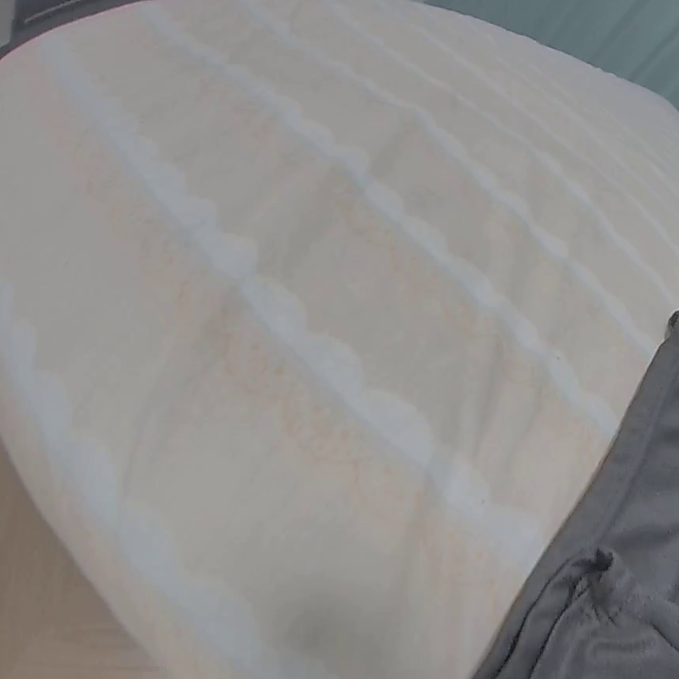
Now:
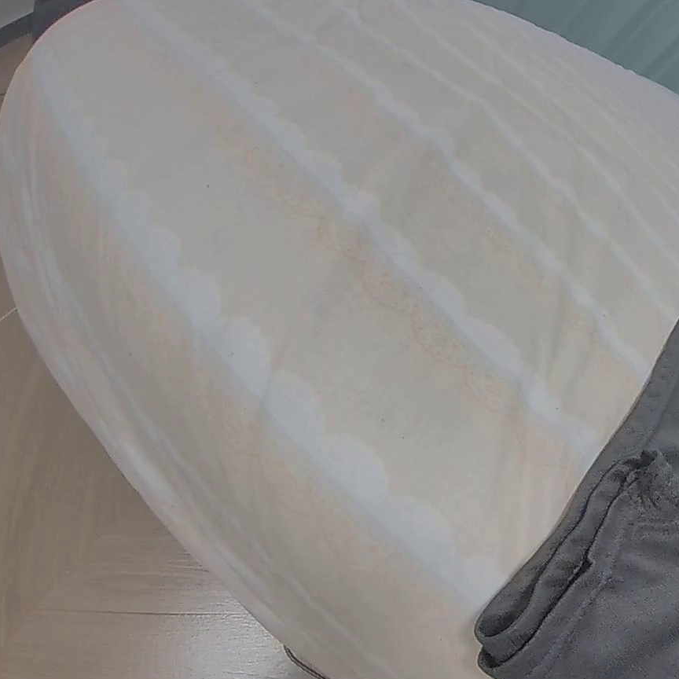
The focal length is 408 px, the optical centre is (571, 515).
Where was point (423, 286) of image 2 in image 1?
[305, 356]
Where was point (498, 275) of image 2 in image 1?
[411, 325]
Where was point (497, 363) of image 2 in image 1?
[401, 450]
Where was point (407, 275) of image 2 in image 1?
[284, 344]
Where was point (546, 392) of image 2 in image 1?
[470, 480]
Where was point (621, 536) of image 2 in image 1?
[567, 665]
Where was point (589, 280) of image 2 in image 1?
[540, 314]
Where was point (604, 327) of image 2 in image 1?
[557, 374]
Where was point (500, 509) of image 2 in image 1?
[404, 651]
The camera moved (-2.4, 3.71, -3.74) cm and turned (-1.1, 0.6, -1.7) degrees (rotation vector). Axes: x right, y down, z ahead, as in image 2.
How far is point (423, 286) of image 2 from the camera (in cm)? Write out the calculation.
In image 1: (305, 356)
Lens distortion: too large to triangulate
Estimated depth ≈ 14.4 cm
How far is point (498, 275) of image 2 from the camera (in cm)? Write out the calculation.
In image 1: (411, 325)
Lens distortion: too large to triangulate
Estimated depth ≈ 17.0 cm
